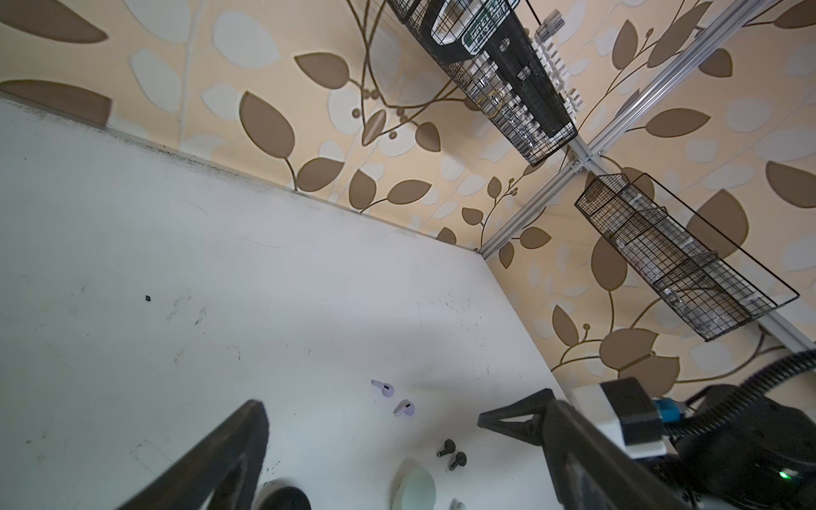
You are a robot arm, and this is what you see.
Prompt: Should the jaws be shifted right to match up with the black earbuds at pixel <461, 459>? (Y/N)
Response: Y

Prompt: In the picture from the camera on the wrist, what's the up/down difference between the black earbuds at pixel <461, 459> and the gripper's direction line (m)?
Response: 0.334 meters down

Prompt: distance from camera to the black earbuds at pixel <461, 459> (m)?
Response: 0.402 meters

